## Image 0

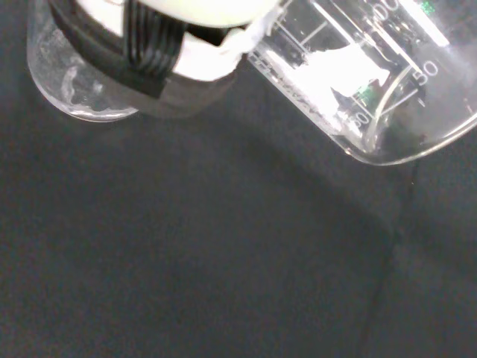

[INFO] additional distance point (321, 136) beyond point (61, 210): 78 mm
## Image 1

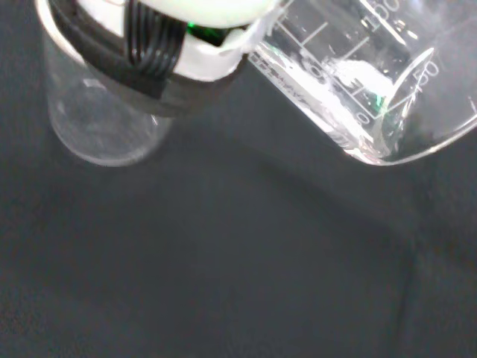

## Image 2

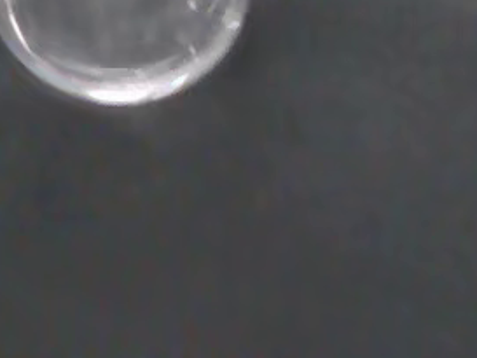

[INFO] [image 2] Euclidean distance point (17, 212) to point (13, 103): 27 mm
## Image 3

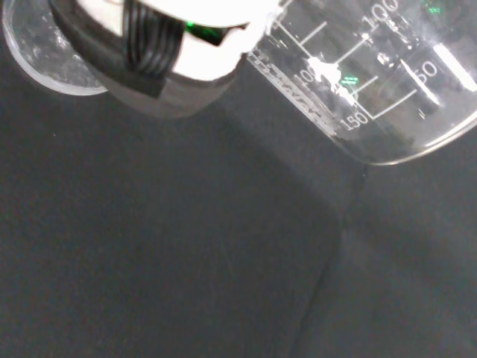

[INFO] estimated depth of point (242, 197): 281 mm
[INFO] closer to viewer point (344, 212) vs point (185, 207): point (185, 207)
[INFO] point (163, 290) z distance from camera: 248 mm
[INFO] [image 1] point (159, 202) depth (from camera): 257 mm
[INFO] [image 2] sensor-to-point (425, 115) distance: 270 mm
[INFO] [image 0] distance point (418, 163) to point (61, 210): 242 mm
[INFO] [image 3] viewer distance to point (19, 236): 211 mm
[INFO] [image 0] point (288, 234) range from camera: 270 mm
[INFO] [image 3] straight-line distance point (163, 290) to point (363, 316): 161 mm
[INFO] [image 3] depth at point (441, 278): 389 mm
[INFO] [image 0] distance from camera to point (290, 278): 265 mm
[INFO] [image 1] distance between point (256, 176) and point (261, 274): 60 mm
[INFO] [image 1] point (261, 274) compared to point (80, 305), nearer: point (80, 305)
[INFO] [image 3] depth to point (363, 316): 332 mm
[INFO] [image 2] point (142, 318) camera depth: 257 mm
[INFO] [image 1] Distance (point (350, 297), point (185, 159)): 130 mm
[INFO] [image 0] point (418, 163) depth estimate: 330 mm
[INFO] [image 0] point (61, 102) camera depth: 224 mm
